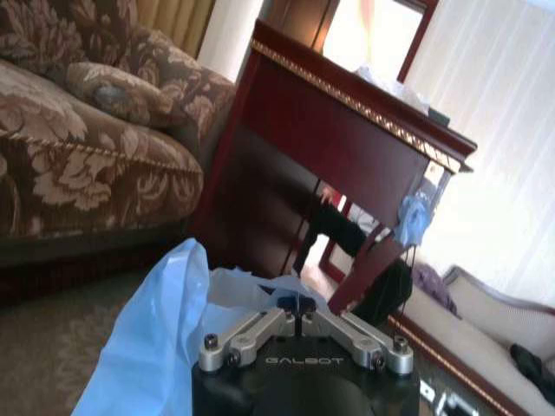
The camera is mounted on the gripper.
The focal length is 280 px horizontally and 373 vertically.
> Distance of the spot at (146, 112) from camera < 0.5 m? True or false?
False.
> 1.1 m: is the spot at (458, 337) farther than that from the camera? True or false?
True.
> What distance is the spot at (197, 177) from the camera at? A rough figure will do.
1.1 m.
